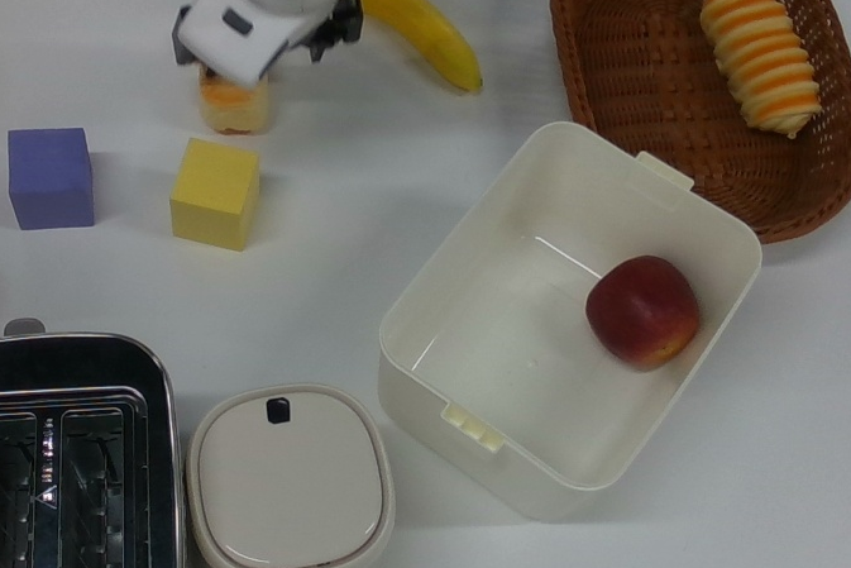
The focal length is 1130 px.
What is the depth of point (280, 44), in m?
0.77
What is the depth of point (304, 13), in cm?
76.4
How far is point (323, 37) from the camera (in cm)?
91.9
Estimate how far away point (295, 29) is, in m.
0.76
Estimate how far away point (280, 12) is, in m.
0.76
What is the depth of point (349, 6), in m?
0.88
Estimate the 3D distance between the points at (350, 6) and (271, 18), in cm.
13.9
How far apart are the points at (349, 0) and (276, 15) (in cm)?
13.9
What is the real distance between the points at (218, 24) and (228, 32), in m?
0.009
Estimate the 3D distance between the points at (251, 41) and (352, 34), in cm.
17.6
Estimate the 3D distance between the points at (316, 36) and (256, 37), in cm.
15.8
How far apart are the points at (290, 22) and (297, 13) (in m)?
0.008
